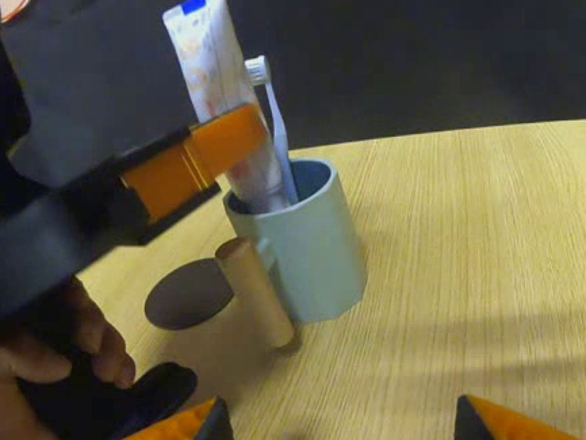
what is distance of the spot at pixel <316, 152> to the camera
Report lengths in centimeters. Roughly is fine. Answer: 55 centimeters
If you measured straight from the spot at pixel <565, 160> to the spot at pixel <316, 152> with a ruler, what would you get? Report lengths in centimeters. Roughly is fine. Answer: 30 centimeters
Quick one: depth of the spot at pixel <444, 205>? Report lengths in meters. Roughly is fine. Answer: 0.36 meters
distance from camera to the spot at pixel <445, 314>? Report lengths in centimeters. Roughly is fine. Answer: 25 centimeters
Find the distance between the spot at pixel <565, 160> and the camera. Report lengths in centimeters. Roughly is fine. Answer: 35 centimeters
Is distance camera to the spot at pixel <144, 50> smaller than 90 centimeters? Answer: Yes
